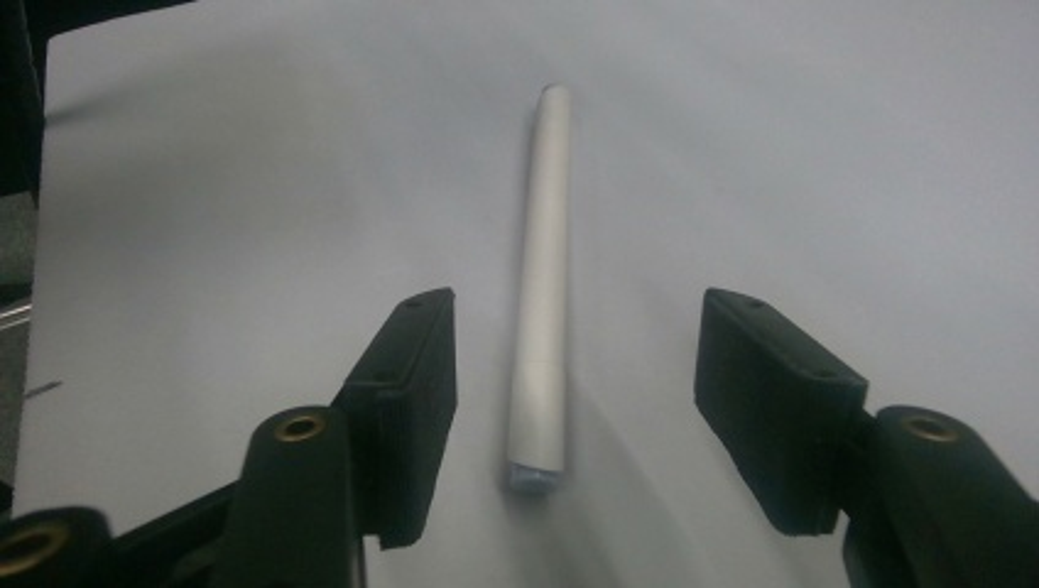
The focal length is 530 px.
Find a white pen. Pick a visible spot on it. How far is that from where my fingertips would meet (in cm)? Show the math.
Where the fingertips would meet: pixel (562, 334), depth ~ 11.2 cm
White pen: pixel (542, 282), depth ~ 14.6 cm
Ahead = object depth - fingertip depth = 14.6 - 11.2 = 3.4 cm
Right of the fingertips ~ -0.3 cm
Down from the fingertips ~ -1.2 cm
Total distance = sqrt(ahead**2 + right**2 + down**2) = sqrt(3.4**2 + (-0.3)**2 + (-1.2)**2) = 3.6 cm
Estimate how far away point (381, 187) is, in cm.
18.0
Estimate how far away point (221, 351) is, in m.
0.142
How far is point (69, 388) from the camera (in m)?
0.135
